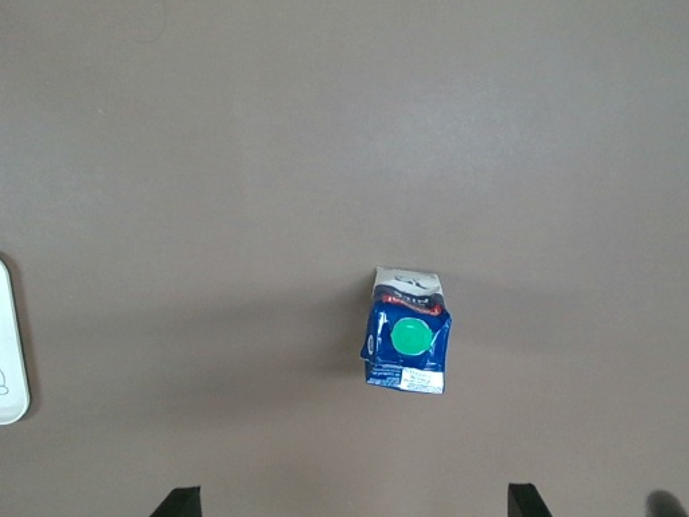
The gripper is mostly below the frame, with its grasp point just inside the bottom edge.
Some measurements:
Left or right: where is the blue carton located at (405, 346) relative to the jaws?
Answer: Right.
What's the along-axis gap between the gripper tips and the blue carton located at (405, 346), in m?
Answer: About 0.280 meters.
